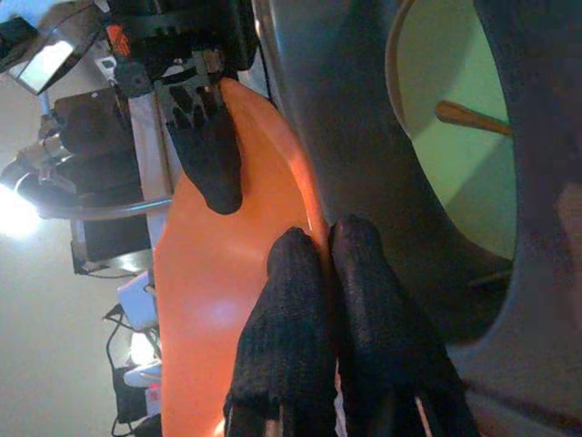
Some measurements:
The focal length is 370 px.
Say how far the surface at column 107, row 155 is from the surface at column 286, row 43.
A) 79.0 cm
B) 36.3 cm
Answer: B) 36.3 cm
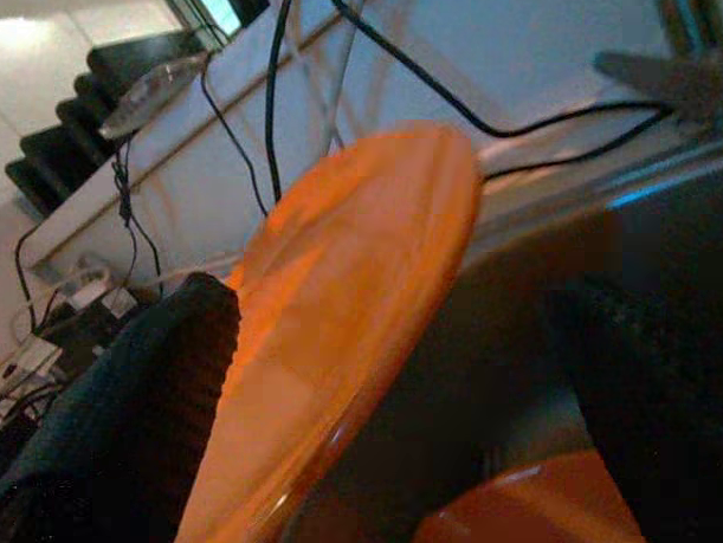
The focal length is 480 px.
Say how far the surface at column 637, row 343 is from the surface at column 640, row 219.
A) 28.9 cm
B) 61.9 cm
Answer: A) 28.9 cm
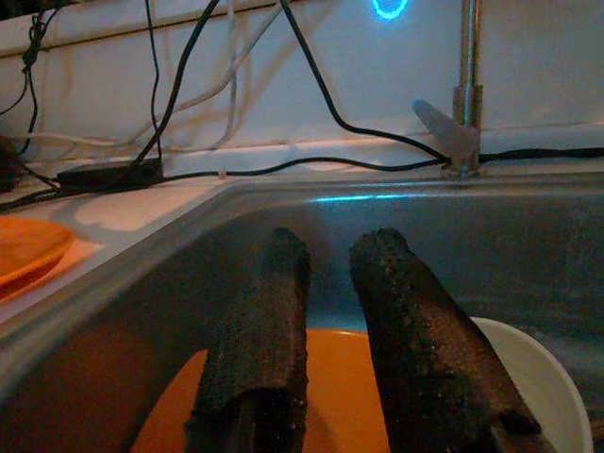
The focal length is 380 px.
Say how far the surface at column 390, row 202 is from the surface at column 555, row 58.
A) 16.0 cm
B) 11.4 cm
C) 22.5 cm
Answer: C) 22.5 cm
